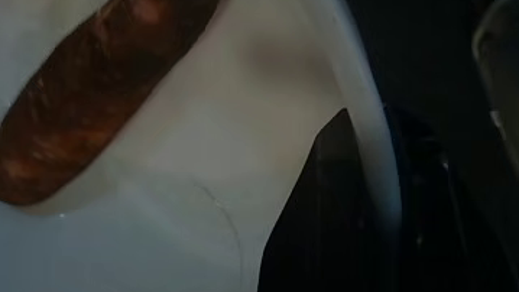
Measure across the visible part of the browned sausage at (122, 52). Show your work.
Real size ≈ 2.1 cm
Edges: (82, 23), (160, 81)
Apparent size = √((160 − 82)² + (81 − 23)²) = 97 px
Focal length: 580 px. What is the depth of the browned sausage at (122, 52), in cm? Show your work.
Distance = focal length × real size ÷ apparent size = 580 × 2.1 ÷ 97 = 12.6 cm
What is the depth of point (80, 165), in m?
0.15
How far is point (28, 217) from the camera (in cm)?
15.4
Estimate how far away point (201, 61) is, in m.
0.13
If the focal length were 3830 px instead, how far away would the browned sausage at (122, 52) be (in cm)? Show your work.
Distance = focal length × real size ÷ apparent size = 3830 × 2.1 ÷ 97 = 82.9 cm
